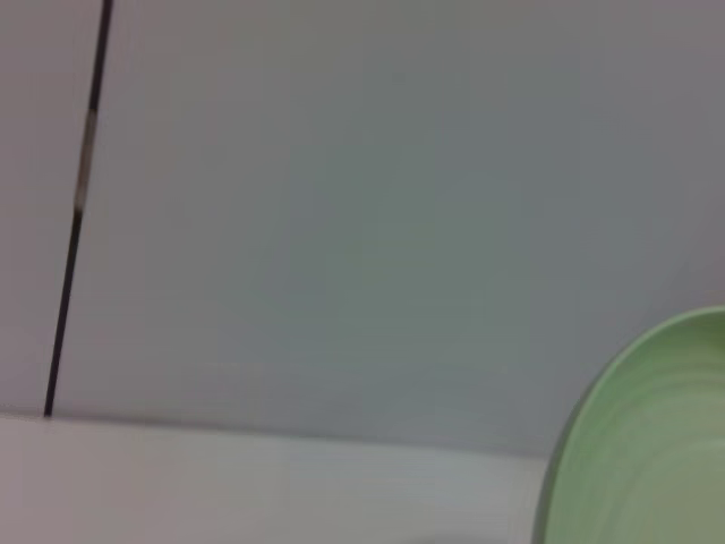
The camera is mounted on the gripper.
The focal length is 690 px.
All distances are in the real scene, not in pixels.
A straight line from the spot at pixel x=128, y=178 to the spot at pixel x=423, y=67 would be 15 centimetres long.
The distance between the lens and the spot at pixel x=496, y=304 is 43 centimetres.
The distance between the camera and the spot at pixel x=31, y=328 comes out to 36 centimetres.
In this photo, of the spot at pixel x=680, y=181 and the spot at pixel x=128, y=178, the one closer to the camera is the spot at pixel x=128, y=178.
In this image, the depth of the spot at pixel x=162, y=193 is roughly 34 centimetres.
